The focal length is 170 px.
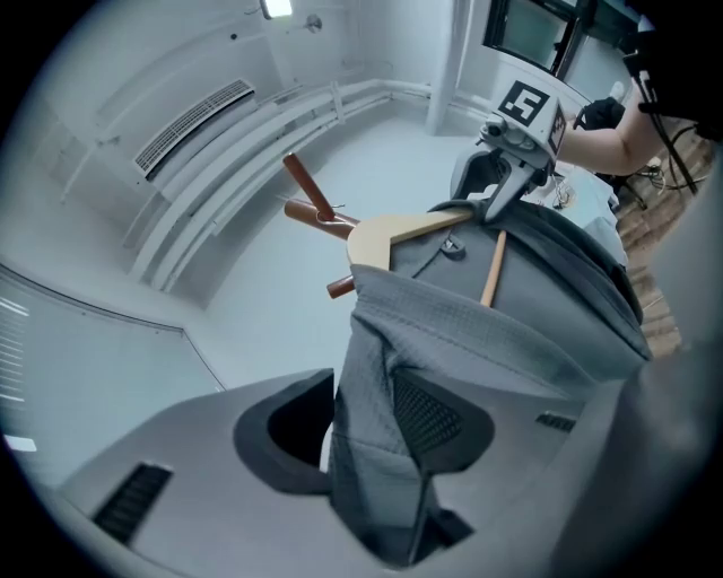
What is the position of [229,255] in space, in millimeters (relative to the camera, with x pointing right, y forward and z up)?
(-852, 926, 204)

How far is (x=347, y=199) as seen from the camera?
94.0 centimetres

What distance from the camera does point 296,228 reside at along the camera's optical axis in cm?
92.9

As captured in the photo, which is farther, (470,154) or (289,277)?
(289,277)

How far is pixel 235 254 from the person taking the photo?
925 mm

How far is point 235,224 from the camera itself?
3.263 ft

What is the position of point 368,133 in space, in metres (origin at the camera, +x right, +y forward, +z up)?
(0.057, 1.269, 1.433)

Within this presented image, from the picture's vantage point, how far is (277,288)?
821 millimetres

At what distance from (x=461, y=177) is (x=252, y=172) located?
44.93 inches

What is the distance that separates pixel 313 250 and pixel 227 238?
0.686 m

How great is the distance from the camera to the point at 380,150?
113.3 centimetres

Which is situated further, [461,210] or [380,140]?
[380,140]

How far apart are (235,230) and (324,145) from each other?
1039 millimetres

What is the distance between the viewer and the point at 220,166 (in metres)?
0.647

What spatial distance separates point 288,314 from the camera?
0.772 meters

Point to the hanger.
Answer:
[389,235]

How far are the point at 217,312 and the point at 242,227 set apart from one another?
0.577 m
